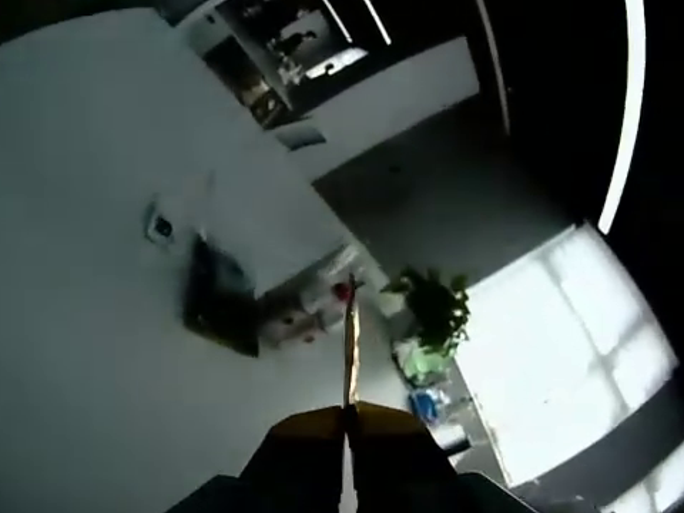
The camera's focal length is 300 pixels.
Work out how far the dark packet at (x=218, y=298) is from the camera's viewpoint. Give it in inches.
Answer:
14.0 in
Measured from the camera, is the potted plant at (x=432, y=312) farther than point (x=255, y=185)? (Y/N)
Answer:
Y
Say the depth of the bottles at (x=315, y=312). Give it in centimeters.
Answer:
39.6 cm
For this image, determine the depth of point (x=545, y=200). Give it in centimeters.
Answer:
255.9 cm
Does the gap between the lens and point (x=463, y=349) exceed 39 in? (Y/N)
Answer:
Y
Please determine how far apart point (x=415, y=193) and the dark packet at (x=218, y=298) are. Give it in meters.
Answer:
3.154 m
